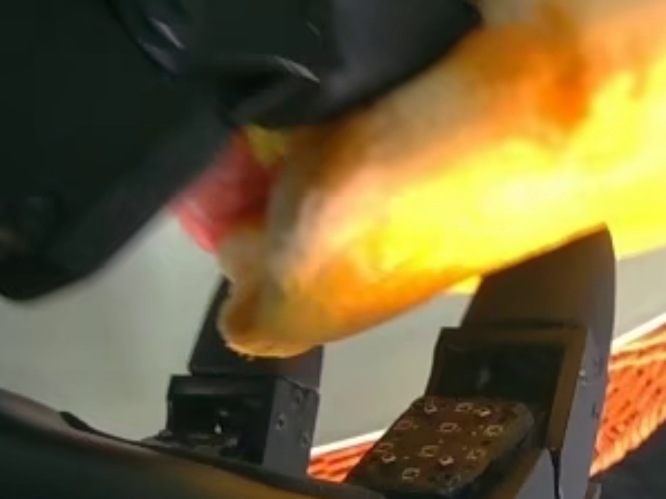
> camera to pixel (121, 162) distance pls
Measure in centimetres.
About 7.7 centimetres
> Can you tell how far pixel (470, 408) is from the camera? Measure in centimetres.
About 11.3 centimetres
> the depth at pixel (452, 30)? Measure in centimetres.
About 10.7 centimetres
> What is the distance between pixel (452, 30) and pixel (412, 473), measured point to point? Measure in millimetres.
About 54 millimetres
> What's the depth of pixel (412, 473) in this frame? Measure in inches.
About 4.1 inches
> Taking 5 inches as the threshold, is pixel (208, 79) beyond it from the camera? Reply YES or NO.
NO
